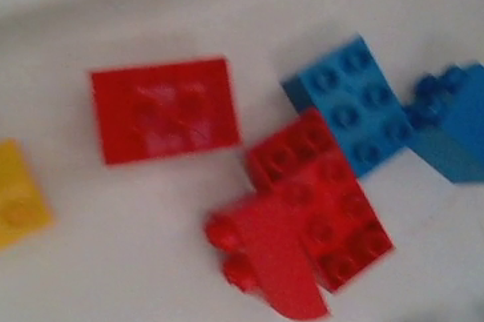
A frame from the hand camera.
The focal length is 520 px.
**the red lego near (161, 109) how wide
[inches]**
1.2 in

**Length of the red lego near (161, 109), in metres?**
0.046 m

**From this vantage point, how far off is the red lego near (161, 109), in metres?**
0.176 m

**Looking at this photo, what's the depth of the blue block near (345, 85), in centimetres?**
19.8 cm

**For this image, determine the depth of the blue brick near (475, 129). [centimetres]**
19.9 cm

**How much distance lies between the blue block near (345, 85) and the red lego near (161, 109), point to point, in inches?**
2.8 in

